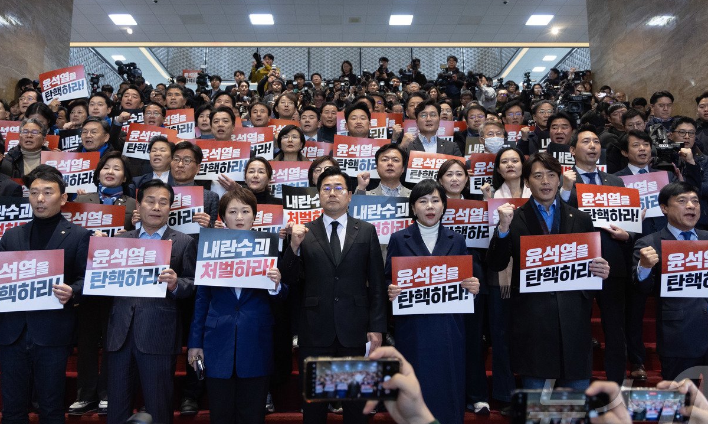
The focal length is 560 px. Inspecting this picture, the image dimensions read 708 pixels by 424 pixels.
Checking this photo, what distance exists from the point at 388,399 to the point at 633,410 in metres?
0.56

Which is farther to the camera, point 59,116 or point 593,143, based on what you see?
point 59,116

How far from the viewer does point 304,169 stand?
5251 millimetres

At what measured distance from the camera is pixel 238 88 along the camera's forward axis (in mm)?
11139

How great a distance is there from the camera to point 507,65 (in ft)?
59.2

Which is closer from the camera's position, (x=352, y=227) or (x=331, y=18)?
(x=352, y=227)

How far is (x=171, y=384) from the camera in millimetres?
3357

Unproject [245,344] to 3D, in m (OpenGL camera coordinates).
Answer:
(-0.64, -0.78, -3.31)

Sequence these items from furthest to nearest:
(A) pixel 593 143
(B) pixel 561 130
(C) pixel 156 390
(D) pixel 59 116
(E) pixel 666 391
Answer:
(D) pixel 59 116, (B) pixel 561 130, (A) pixel 593 143, (C) pixel 156 390, (E) pixel 666 391

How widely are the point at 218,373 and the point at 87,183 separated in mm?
2715

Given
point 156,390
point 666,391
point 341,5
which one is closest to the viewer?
point 666,391

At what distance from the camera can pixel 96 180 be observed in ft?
16.6

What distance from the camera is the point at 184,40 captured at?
17.3 meters

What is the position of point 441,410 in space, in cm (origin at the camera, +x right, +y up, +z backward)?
(51, -115, -326)

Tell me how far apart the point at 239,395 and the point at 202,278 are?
729 millimetres

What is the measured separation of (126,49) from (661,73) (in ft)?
49.1

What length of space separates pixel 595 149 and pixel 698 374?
2.04 m

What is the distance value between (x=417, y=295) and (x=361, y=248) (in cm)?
44

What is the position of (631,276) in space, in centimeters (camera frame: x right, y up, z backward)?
(204, -47, -415)

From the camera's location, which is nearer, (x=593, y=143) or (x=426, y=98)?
(x=593, y=143)

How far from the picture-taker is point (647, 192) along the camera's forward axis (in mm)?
4531

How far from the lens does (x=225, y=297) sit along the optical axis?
11.3 ft

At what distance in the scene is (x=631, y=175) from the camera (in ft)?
15.1
